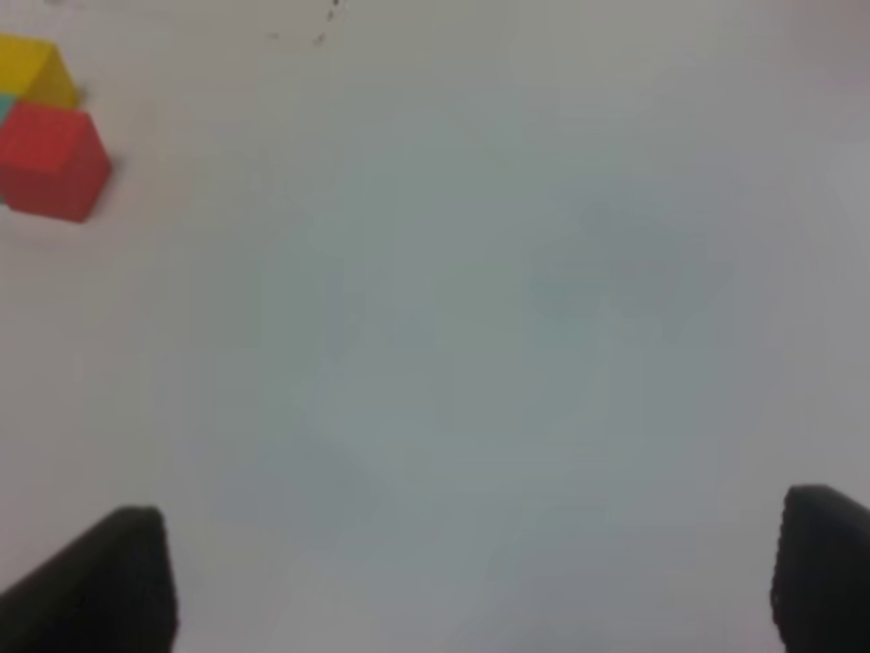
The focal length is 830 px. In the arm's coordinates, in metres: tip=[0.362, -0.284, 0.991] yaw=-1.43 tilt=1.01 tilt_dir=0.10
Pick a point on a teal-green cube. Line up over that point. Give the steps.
Teal-green cube: at (7, 108)
Spot straight below the gripper: below the picture
Gap right in the picture ≈ -0.164 m
Gap up in the picture ≈ 0.229 m
Picture right, in the arm's axes = (cos(yaw), sin(yaw)) = (cos(-1.43), sin(-1.43)) = (0.140, -0.990)
Picture up, in the arm's axes = (-sin(yaw), cos(yaw)) = (0.990, 0.140)
Move = gap right · picture right + gap up · picture up = -0.164 · (0.140, -0.990) + 0.229 · (0.990, 0.140) = (0.204, 0.194) m
New position = tip + move = (0.362, -0.284) + (0.204, 0.194) = (0.566, -0.090) m
Distance to move = √(0.204² + 0.194²) = 0.282 m
Already lined up (within 0.02 m)? 0.282 ≥ 0.02, so no
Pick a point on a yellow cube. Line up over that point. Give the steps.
Yellow cube: at (34, 75)
Spot straight below the gripper: below the picture
Gap right in the picture ≈ -0.159 m
Gap up in the picture ≈ 0.250 m
Picture right, in the arm's axes = (cos(yaw), sin(yaw)) = (cos(-1.43), sin(-1.43)) = (0.140, -0.990)
Picture up, in the arm's axes = (-sin(yaw), cos(yaw)) = (0.990, 0.140)
Move = gap right · picture right + gap up · picture up = -0.159 · (0.140, -0.990) + 0.250 · (0.990, 0.140) = (0.225, 0.192) m
New position = tip + move = (0.362, -0.284) + (0.225, 0.192) = (0.587, -0.092) m
Distance to move = √(0.225² + 0.192²) = 0.296 m
Already lined up (within 0.02 m)? 0.296 ≥ 0.02, so no
